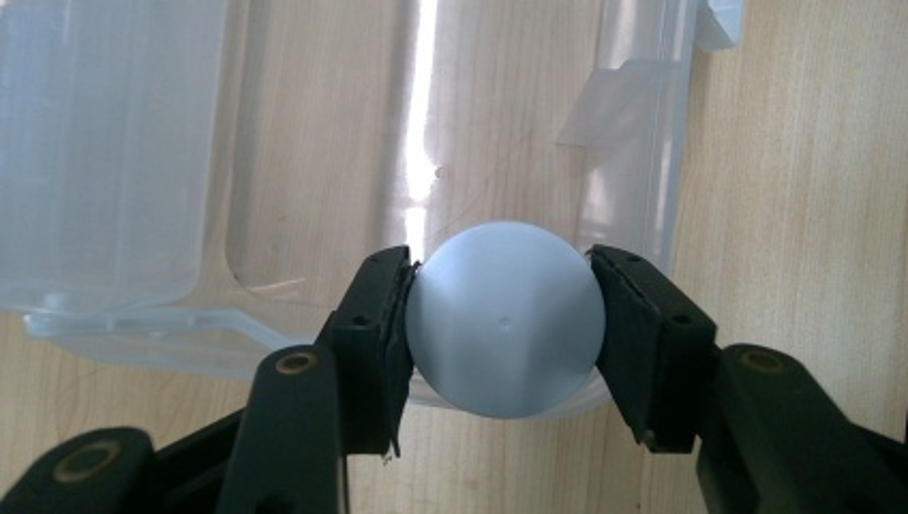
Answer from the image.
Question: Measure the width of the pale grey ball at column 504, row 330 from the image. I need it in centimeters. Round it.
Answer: 4

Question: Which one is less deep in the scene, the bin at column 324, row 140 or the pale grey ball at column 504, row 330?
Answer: pale grey ball

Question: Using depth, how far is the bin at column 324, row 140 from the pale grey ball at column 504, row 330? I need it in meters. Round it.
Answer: 0.18

